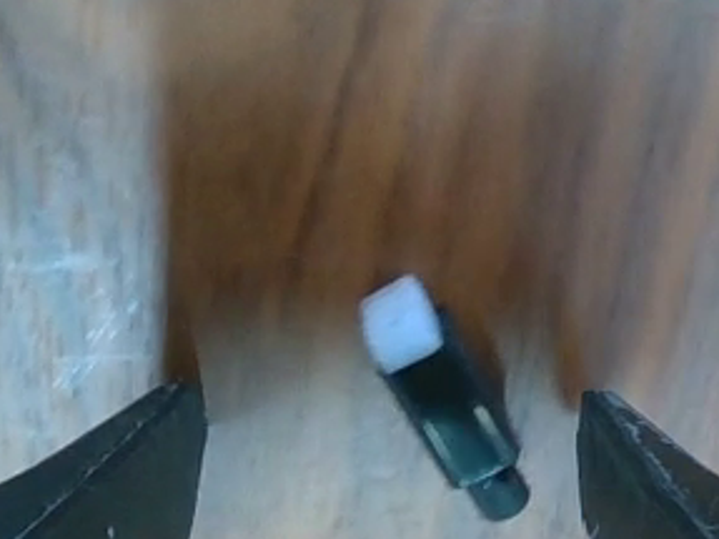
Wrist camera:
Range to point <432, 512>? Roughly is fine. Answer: about 16 cm
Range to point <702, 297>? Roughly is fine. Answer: about 15 cm
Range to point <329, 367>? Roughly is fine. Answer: about 15 cm
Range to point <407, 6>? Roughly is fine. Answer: about 13 cm
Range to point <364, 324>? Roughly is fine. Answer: about 15 cm
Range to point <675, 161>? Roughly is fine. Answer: about 14 cm
